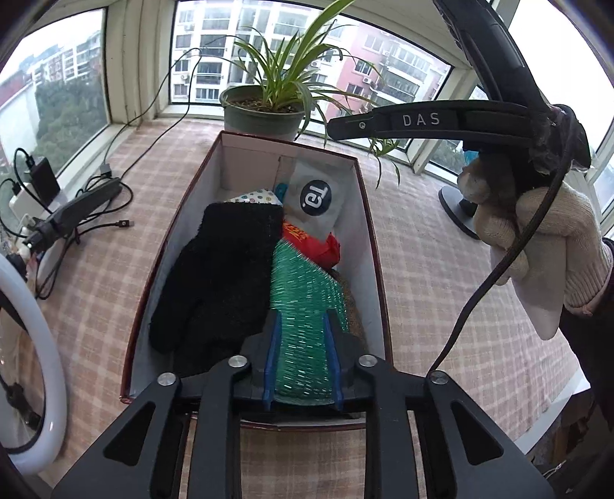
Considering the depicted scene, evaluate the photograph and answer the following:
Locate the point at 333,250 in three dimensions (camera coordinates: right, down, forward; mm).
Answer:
(33, -5, 251)

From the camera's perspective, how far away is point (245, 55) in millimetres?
355

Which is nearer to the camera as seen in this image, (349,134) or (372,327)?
(349,134)

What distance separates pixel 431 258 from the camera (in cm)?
38.4

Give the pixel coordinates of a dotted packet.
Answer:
(255, 198)

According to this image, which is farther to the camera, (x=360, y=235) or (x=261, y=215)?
(x=360, y=235)

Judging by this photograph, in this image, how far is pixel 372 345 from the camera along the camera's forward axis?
18.2cm

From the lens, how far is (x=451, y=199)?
51.1 cm

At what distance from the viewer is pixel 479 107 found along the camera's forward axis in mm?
63

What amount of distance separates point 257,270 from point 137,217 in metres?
0.232

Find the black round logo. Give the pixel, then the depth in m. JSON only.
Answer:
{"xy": [316, 199], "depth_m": 0.315}

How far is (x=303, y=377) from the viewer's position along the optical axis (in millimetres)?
119

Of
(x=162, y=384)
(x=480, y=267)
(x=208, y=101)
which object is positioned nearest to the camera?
(x=162, y=384)

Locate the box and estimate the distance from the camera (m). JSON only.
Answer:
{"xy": [370, 246], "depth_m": 0.221}

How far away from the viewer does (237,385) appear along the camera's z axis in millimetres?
69

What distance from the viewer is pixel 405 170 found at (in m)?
0.543

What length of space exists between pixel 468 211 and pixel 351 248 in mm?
445

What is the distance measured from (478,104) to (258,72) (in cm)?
37.0

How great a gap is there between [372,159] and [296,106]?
0.814ft

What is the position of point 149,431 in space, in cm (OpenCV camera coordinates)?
(-4.2, 4.9, 4.1)
